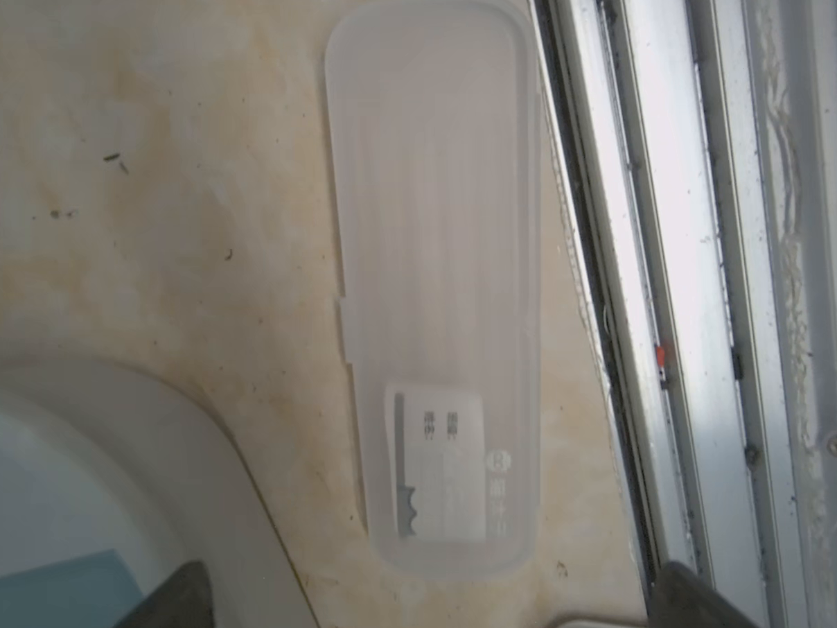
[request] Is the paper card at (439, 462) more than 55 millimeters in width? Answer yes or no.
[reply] No.
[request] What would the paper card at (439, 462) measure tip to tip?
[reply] 66 millimeters.
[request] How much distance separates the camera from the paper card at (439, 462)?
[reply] 193 millimeters.
